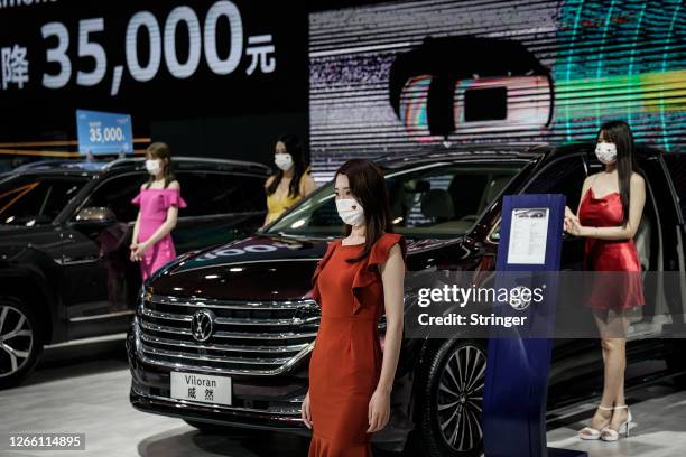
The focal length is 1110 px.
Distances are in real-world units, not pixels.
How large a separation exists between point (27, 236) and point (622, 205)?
167 inches

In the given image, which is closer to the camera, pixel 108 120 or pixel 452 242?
pixel 452 242

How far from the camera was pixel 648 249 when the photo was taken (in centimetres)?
673

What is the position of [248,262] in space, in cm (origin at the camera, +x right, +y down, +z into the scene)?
(-47, 17, 555)

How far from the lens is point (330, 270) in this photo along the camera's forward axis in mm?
3713

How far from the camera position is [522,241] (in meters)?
4.71

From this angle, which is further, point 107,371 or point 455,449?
point 107,371

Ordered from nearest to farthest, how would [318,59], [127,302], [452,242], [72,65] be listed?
[452,242] → [127,302] → [318,59] → [72,65]

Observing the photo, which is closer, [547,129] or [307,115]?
[547,129]

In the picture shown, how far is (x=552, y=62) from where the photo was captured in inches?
434

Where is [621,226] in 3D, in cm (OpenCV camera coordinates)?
(150, -1, 595)

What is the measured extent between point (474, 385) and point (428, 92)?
692cm

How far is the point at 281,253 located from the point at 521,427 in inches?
62.8

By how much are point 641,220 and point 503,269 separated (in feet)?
7.69

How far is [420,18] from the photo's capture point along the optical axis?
472 inches

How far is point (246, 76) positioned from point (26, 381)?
648 centimetres

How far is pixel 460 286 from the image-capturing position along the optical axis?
542 cm

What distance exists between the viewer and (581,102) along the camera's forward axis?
10828mm

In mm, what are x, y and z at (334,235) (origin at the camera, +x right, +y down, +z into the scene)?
(-47, 41, 6203)

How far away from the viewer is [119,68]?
15.1 meters

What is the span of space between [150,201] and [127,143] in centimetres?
567

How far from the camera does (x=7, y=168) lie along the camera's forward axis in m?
16.5

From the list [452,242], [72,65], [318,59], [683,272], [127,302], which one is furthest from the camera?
[72,65]
